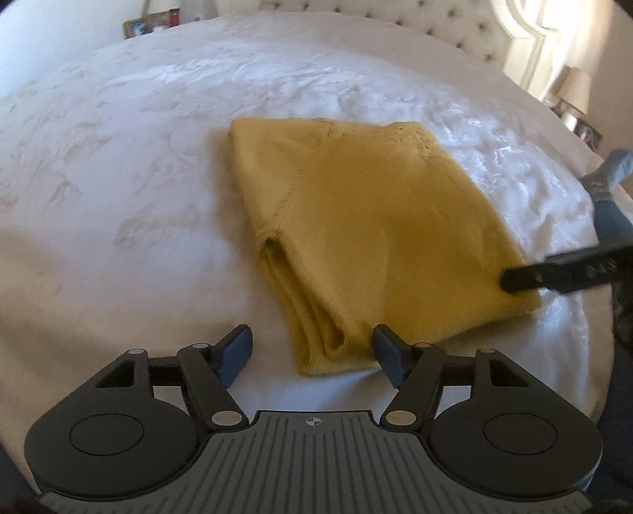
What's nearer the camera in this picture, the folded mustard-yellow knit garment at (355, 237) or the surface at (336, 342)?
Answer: the surface at (336, 342)
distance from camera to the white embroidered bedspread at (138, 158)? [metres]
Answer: around 0.211 m
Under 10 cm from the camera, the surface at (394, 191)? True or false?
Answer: false
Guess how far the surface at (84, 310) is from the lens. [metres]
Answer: around 0.125 m
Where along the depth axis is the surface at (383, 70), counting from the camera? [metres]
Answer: around 0.577 m
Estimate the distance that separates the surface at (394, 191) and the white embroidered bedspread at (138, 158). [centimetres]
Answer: around 21.4 cm
